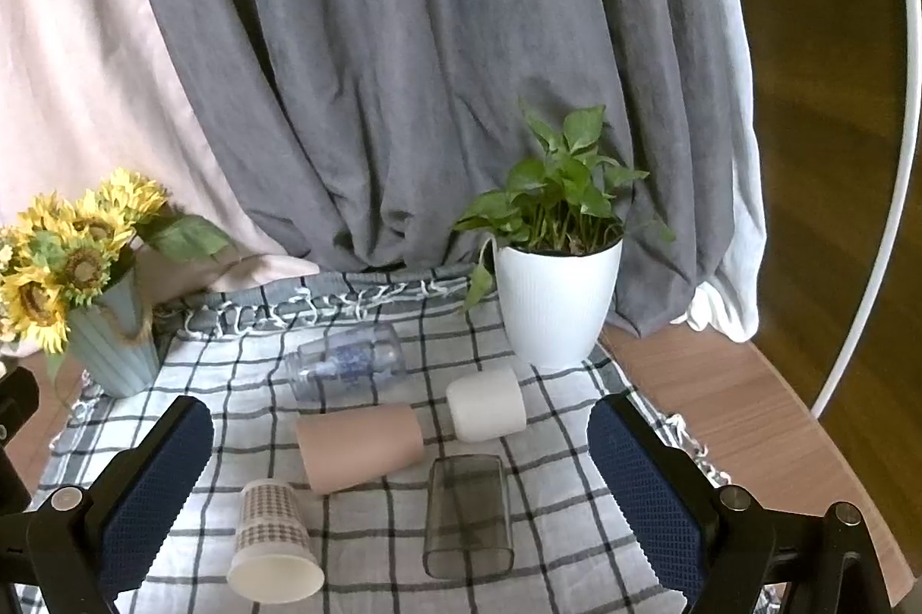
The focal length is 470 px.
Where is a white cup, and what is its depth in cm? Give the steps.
Pixel: (484, 404)
Opposite edges: (450, 414), (522, 396)
Size in the image = √((522 − 450)² + (414 − 396)²) = 74 px
Real size ≈ 6.7 cm
Distance from the camera = focal length × real size / size in the image = 470 × 6.7 / 74 = 42.6 cm
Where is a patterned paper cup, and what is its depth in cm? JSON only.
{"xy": [273, 535], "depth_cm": 29.6}
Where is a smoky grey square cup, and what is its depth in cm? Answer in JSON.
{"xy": [465, 513], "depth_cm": 36.0}
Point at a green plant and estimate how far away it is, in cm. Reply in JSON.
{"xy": [555, 299], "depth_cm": 44.4}
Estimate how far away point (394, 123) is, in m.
0.497
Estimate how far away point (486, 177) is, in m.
0.631
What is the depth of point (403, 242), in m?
0.666
